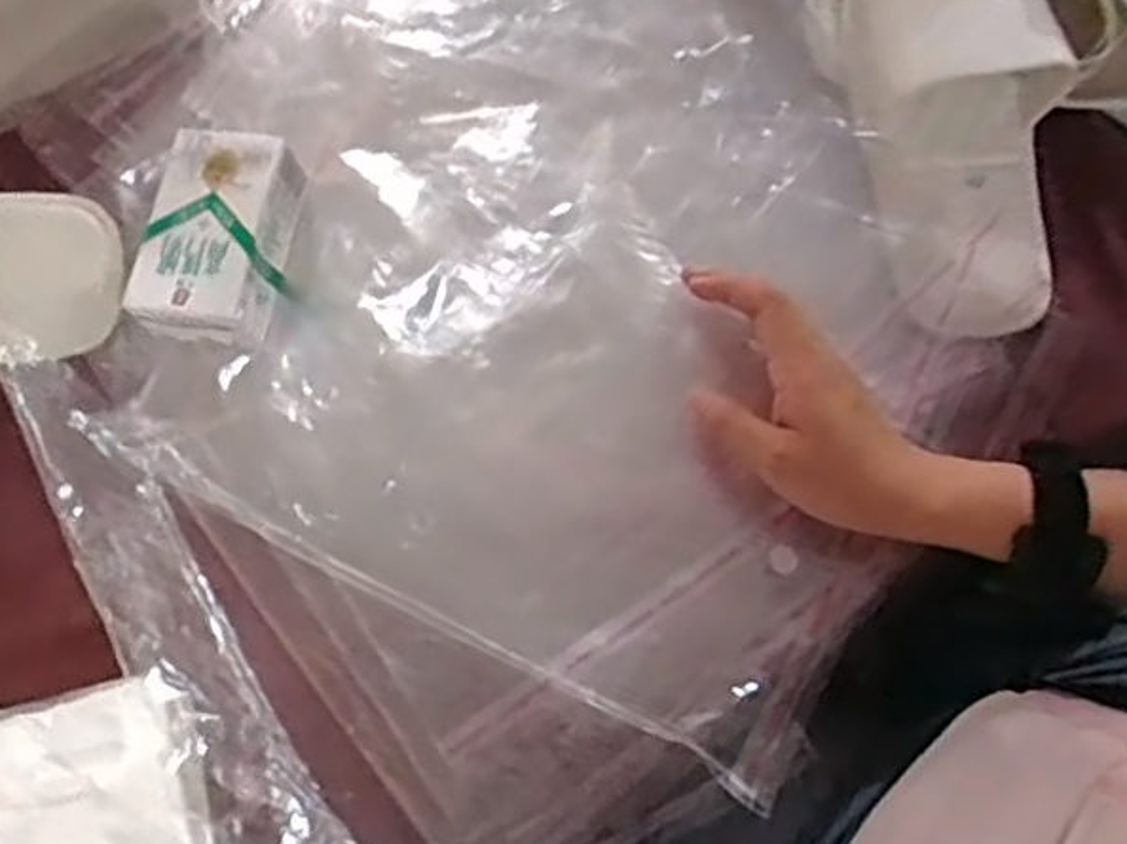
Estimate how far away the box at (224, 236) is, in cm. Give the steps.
Edge pixels: (212, 130), (214, 341)
True size ≈ 11.3 cm
Apparent size = √((214 − 212)² + (341 − 130)²) = 211 px
Focal length ≈ 1070 px
Distance = focal length × true size ÷ apparent size = 1070 × 11.3 ÷ 211 = 57.3 cm
